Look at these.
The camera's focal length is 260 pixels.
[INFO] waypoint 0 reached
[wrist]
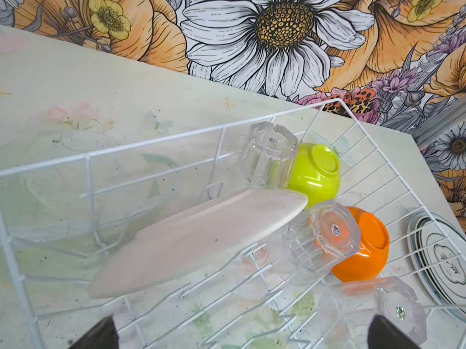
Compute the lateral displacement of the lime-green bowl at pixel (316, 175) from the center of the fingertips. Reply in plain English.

Probably 11.0 centimetres to the right.

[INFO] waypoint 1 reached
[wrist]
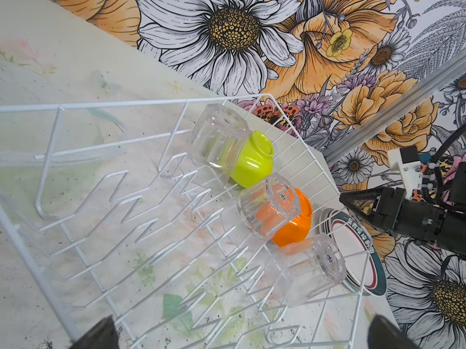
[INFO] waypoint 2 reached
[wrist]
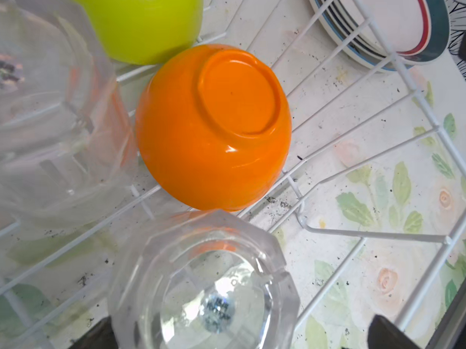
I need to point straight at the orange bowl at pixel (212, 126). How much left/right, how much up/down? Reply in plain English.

Translate 1.6 centimetres to the left and 5.2 centimetres up.

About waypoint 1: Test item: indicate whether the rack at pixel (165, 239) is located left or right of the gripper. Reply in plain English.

Left for the rack at pixel (165, 239).

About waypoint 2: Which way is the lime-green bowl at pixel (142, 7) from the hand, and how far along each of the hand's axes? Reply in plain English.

Travel 6.0 centimetres to the left, 11.0 centimetres up and 12.7 centimetres forward.

